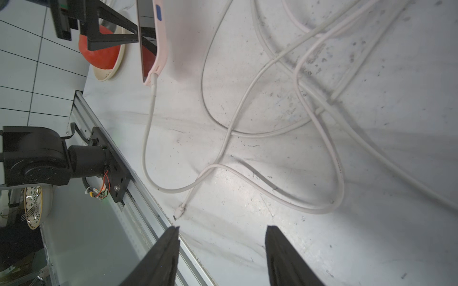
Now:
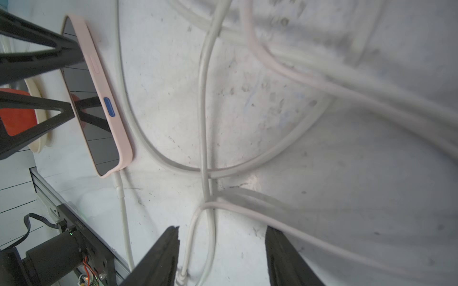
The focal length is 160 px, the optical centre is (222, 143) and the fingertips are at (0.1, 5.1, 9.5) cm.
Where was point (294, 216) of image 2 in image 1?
[278, 169]
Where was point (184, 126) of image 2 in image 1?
[234, 103]
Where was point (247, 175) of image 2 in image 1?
[261, 141]
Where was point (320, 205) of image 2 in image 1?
[294, 166]
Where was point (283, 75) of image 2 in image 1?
[300, 96]
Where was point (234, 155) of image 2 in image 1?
[259, 128]
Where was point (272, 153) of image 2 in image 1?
[280, 132]
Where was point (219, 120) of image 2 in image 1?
[257, 106]
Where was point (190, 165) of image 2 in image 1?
[228, 127]
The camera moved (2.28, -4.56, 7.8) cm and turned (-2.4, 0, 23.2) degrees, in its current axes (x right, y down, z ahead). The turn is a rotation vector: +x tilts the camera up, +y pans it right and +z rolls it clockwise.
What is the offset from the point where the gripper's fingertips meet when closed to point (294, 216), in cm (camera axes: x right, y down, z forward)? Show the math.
In image 1: (278, 169)
Lens distortion: small
Corrected for the turn = (278, 169) rotated by (2.4, 0, -23.2) degrees = (282, 138)
Parallax in y = 138 - 216 = -78 px
Pixels from centre = 138 - 143 = -5 px
Depth = (focal length · move down - pixels from centre · move ahead) / parallax = (160 · (-4.56) - (-5) · 7.8) / (-78) = (-729.6 - (-39)) / (-78) = -690.6 / (-78) = 8.9 cm
Right of the camera ≈ 4.0 cm
Down from the camera ≈ 3.8 cm
Offset = (right, down, depth) - fingertips = (4.0, 3.8, 8.9) - (0.1, 5.1, 9.5) = (3.9, -1.3, -0.6) cm
Between the fingers? maybe
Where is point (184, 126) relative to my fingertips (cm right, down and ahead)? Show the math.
In image 1: (234, 103)
Lens distortion: small
Corrected for the turn = (234, 103) rotated by (2.4, 0, -23.2) degrees = (216, 94)
Parallax in x = 216 - 184 = 32 px
Pixels from centre = 216 - 222 = -6 px
Depth = (focal length · move right - pixels from centre · move ahead) / parallax = (160 · 2.28 - (-6) · 7.8) / 32 = (364.8 - (-46.8)) / 32 = 411.6 / 32 = 12.9 cm
Right of the camera = (x - centre x) · depth / focal length = (184 - 222) · 12.9 / 160 = -3.1 cm
Down from the camera = (y - centre y) · depth / focal length = (126 - 143) · 12.9 / 160 = -1.4 cm
Offset = (right, down, depth) - fingertips = (-3.1, -1.4, 12.9) - (0.1, 5.1, 9.5) = (-3.2, -6.5, 3.4) cm
Between the fingers? no
